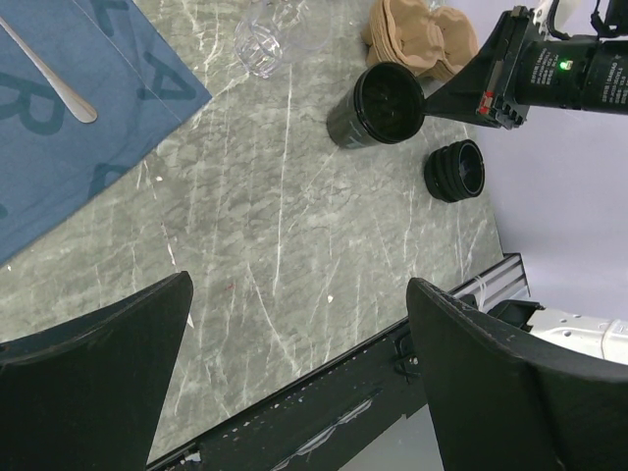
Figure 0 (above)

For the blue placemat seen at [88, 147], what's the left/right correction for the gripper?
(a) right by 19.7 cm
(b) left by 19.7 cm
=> b
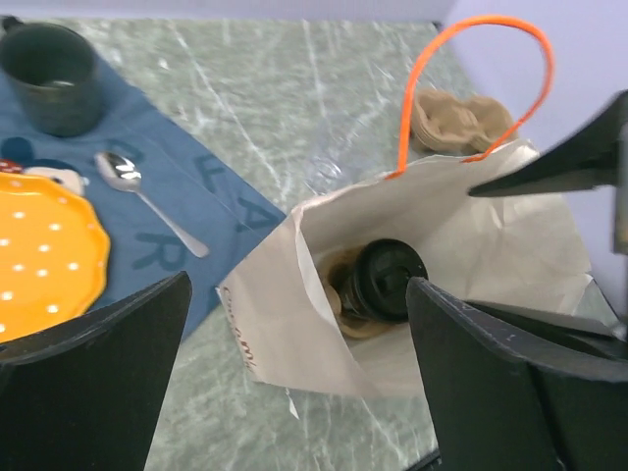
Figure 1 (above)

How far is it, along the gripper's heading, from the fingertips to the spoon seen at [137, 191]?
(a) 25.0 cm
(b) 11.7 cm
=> a
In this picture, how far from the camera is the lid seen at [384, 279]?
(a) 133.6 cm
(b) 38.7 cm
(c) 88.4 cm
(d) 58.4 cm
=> b
